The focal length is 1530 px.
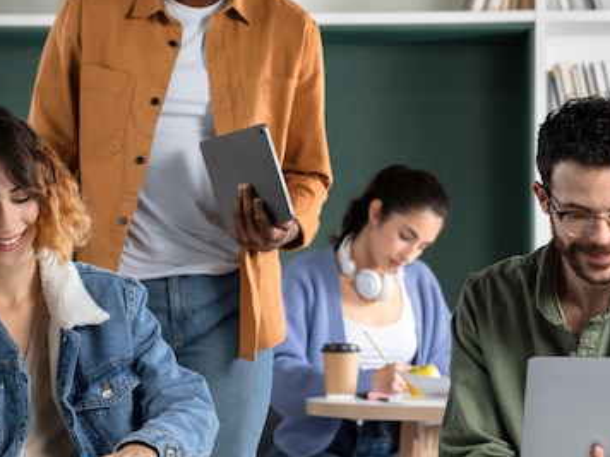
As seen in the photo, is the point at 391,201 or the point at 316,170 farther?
the point at 391,201

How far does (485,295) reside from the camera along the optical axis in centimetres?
209

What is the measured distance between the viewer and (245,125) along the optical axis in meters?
2.52

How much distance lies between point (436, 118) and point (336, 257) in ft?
3.71

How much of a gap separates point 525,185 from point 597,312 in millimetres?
2599

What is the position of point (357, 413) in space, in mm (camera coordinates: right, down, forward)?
(107, 379, 3127)

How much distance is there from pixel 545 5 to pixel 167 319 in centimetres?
236

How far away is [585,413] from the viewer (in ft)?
5.54

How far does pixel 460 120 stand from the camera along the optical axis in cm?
469

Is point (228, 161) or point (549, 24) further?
point (549, 24)

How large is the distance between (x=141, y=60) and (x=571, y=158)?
0.86m

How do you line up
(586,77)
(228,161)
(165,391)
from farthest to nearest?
(586,77) > (228,161) > (165,391)

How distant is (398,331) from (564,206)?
5.67ft

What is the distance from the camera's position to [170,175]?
98.7 inches

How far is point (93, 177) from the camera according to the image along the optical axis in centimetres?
250

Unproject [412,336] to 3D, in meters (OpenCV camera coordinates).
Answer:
(0.26, 0.26, 3.67)

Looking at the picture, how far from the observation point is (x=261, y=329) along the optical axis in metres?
2.49

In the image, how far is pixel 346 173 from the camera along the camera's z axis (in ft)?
15.3

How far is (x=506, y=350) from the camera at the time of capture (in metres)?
2.05

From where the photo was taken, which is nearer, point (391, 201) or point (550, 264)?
point (550, 264)

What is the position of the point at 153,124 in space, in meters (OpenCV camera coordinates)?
(-0.25, -0.17, 2.52)

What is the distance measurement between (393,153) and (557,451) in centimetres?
302

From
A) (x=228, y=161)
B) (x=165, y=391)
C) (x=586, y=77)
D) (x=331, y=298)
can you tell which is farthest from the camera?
(x=586, y=77)
